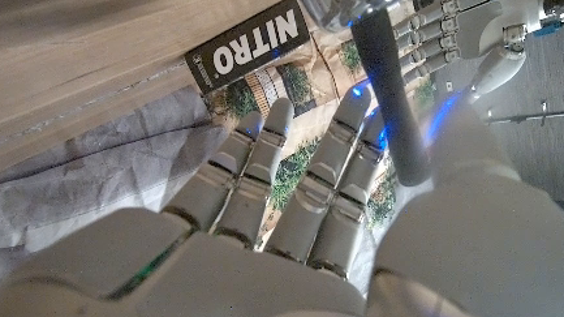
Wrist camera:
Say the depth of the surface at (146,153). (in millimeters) 609 mm, roughly.
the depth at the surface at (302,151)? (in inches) The depth is 30.0 in.
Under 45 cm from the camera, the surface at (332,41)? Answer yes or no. no
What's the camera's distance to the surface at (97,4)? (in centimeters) About 13.6 cm from the camera.
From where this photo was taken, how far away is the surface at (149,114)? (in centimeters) Maybe 60.6 cm.
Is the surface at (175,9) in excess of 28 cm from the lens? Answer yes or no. no
